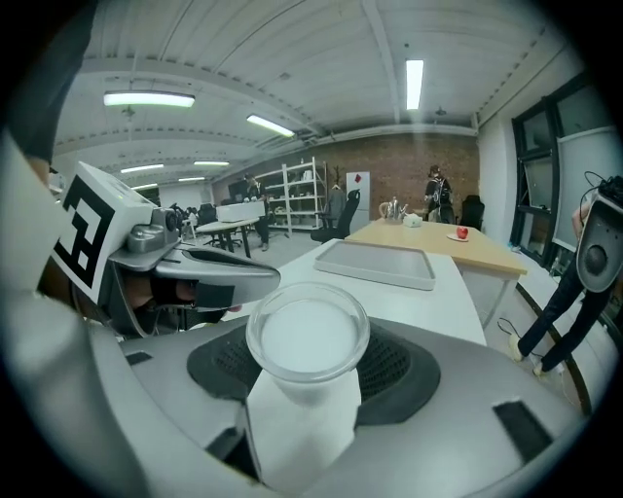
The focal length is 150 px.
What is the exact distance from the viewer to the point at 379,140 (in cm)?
290.1

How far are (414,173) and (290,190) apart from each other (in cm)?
338.1

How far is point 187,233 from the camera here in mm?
4646

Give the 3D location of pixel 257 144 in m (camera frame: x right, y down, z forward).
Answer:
(-1.563, -2.925, 3.632)

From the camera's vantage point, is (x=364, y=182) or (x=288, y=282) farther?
(x=364, y=182)

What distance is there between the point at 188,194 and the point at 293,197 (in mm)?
5125

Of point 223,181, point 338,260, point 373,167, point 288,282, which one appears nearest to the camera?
point 288,282

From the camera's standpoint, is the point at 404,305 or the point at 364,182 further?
the point at 364,182

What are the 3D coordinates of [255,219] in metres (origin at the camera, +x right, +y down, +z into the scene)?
(-0.862, -0.401, 2.166)

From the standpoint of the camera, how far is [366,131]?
270.6 centimetres

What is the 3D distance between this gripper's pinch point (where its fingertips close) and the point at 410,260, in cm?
52.7

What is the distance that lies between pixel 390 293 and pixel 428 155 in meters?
3.83

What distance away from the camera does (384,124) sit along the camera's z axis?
2.77 m

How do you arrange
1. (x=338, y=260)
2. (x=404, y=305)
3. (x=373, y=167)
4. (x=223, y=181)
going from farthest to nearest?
(x=223, y=181) → (x=373, y=167) → (x=338, y=260) → (x=404, y=305)

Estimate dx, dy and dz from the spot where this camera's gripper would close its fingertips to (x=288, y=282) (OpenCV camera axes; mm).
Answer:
(-63, 62, 334)

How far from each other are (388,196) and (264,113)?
3.36 m

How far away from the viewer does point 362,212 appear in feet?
10.42

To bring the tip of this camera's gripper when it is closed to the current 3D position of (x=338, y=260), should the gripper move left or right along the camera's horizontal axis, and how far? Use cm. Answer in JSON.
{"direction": "right", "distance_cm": 10.5}

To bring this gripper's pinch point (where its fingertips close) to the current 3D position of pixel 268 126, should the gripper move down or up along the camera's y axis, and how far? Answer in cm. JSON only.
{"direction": "up", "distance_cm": 233.0}

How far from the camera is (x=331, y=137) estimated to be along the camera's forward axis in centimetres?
313.9

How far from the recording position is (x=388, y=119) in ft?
8.27

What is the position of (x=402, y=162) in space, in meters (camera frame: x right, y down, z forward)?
(2.100, -1.905, 2.818)

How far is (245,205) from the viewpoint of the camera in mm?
2085

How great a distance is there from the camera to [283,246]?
316.4 centimetres

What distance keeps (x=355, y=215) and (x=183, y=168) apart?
21.820 feet

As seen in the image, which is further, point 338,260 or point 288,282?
point 338,260

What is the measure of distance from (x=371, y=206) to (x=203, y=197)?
6.97 metres
